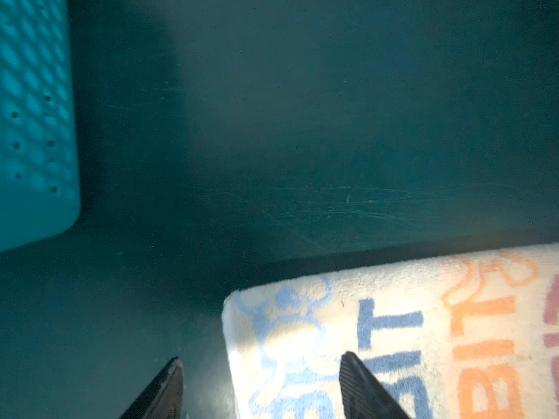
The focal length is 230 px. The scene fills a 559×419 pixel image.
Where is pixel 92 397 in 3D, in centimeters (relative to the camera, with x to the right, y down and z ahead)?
(-11.8, 11.1, 13.1)

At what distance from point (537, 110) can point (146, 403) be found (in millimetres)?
272

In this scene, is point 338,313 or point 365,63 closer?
point 338,313

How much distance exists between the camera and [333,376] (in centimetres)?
14.7

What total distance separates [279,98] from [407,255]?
0.427ft

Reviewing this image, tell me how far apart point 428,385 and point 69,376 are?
0.23 metres

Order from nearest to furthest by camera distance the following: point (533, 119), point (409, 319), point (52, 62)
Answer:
point (52, 62) < point (409, 319) < point (533, 119)

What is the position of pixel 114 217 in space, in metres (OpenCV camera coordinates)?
(-0.106, 0.005, 0.142)

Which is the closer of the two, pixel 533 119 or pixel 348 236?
pixel 348 236

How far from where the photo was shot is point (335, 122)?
165 millimetres

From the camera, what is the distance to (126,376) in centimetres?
13.5

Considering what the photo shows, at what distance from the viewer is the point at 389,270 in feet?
0.52

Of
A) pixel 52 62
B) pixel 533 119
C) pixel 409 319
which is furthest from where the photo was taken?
pixel 533 119

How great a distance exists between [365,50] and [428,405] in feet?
0.73

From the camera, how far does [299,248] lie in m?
0.15

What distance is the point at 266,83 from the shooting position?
0.529ft

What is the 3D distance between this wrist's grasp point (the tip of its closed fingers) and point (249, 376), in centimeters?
6.5

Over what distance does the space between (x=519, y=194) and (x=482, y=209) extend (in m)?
0.03

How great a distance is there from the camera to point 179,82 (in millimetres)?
154

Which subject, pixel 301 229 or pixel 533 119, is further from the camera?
pixel 533 119

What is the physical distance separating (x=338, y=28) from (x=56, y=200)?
19.6 cm

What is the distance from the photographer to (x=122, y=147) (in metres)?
0.15

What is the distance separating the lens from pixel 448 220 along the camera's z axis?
0.555ft

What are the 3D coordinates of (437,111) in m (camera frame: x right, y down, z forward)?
(0.106, -0.061, 0.174)

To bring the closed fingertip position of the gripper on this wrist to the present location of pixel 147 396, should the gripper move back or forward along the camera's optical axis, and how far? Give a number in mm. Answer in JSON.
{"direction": "back", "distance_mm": 25}

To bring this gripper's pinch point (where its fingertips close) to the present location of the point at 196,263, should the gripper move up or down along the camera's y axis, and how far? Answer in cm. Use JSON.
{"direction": "up", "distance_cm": 2.4}

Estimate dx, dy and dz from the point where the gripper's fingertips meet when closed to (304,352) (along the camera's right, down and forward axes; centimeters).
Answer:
(2.4, 2.7, 5.5)
